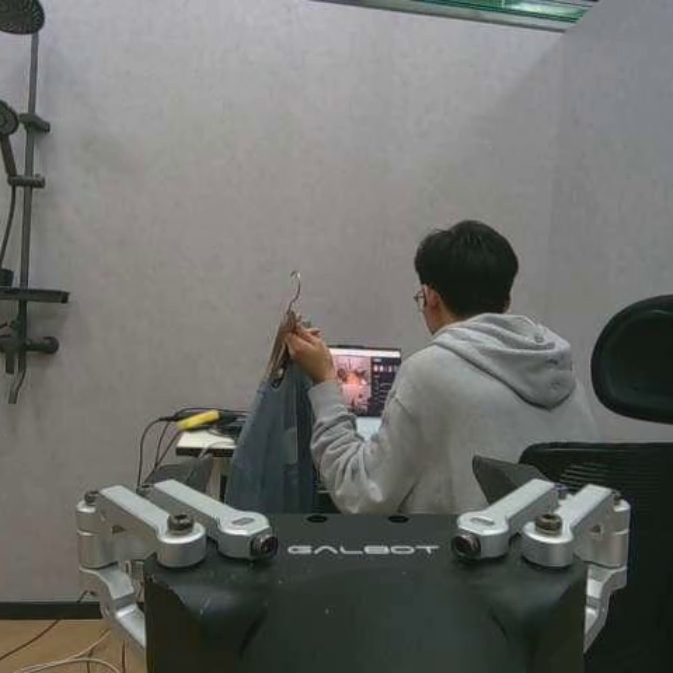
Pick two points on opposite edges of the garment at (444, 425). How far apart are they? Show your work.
Real span ≈ 49.9 cm
Endpoints: (324, 480), (571, 368)
Span in the image = √((571 - 324)² + (480 - 368)²) = 271 px
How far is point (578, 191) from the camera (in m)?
1.723
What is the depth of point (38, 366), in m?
1.647
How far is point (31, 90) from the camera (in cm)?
156.8
